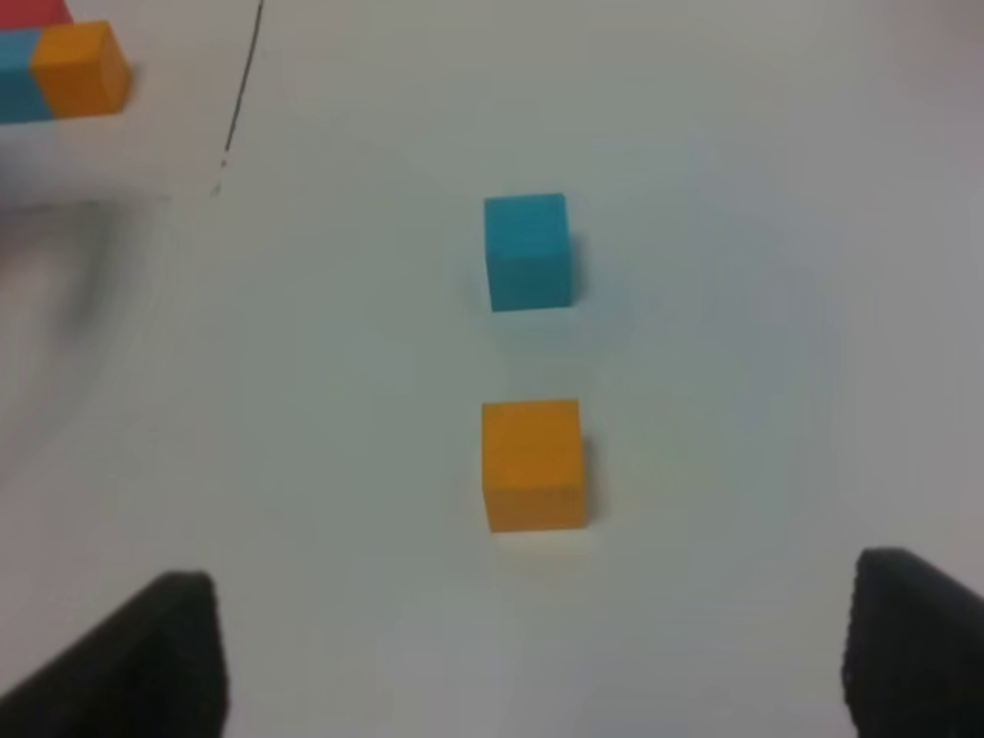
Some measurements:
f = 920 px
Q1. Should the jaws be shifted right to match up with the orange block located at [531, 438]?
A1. Yes.

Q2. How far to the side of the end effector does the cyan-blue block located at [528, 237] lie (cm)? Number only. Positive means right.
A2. 1.5

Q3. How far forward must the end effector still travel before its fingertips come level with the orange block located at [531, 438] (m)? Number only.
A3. 0.234

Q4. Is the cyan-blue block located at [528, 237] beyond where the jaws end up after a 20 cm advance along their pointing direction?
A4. Yes.

